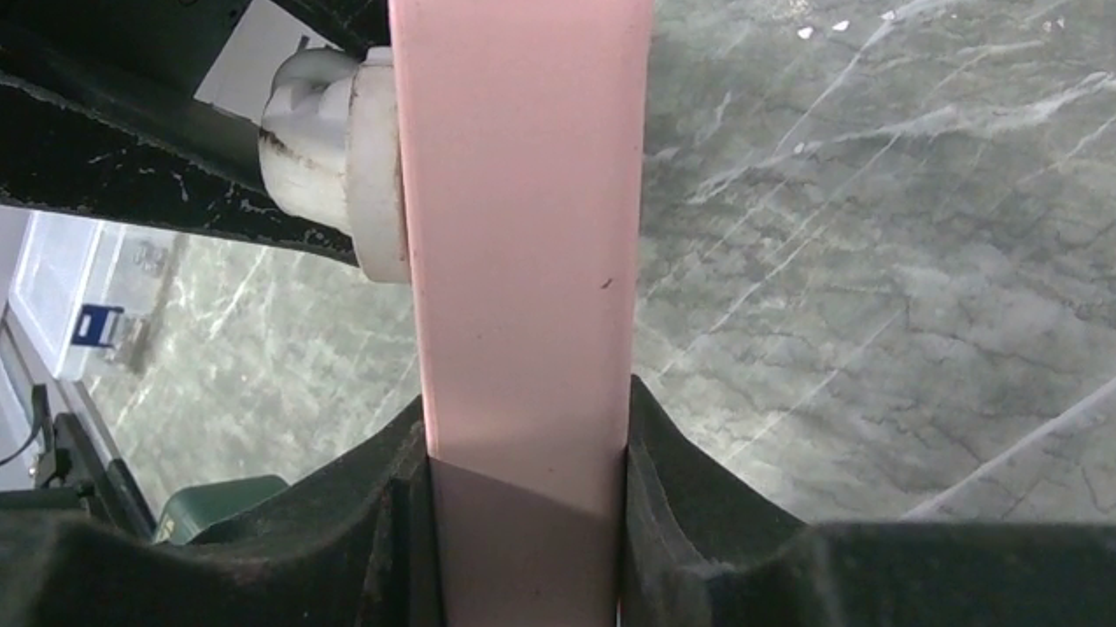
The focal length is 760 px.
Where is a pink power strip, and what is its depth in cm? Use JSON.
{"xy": [517, 4], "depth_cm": 7.7}
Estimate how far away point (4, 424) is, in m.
0.638
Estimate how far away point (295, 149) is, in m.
0.100
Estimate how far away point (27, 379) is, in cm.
61.3
